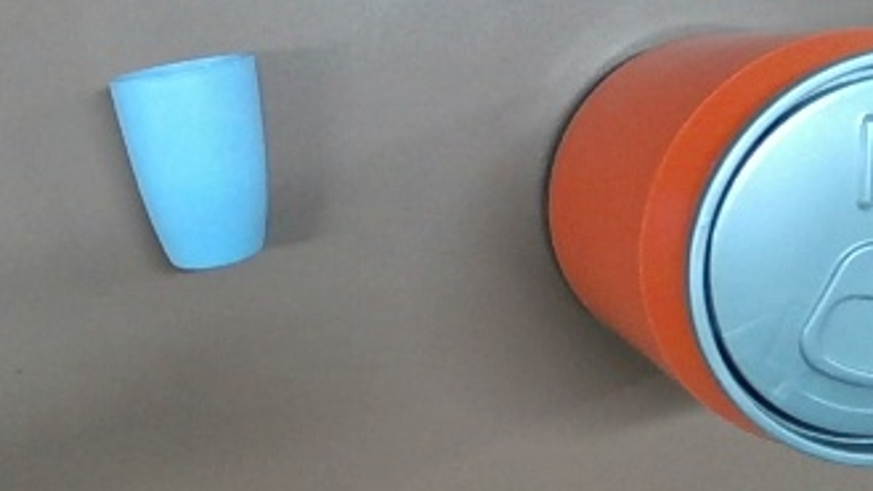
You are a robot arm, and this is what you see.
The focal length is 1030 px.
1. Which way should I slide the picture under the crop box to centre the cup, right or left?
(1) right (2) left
(1) right
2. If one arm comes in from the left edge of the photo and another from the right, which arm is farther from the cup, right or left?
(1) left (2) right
(2) right
